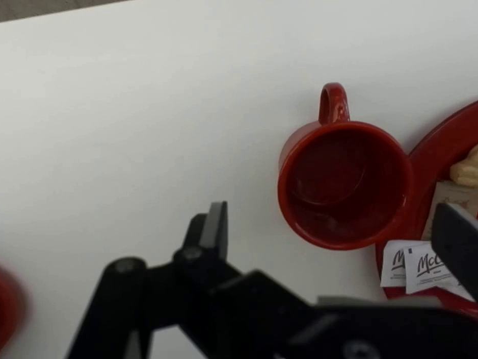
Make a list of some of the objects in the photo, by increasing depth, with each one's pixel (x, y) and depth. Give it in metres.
1. red mug: [343, 183]; 0.325 m
2. white paper packet: [393, 270]; 0.338 m

